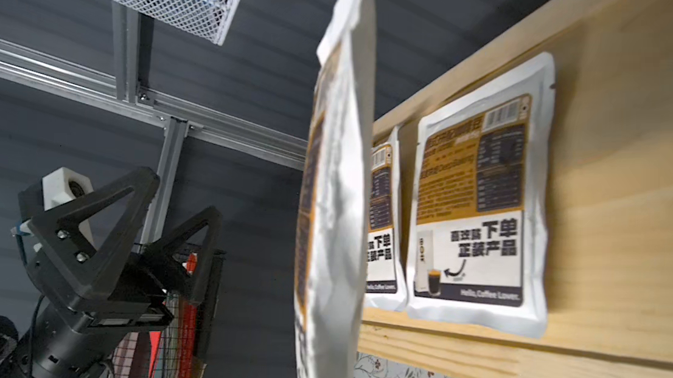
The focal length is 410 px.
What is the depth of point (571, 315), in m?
0.167
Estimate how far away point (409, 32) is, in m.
0.538
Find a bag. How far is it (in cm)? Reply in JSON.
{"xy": [480, 172], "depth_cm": 21.2}
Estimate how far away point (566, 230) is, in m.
0.176
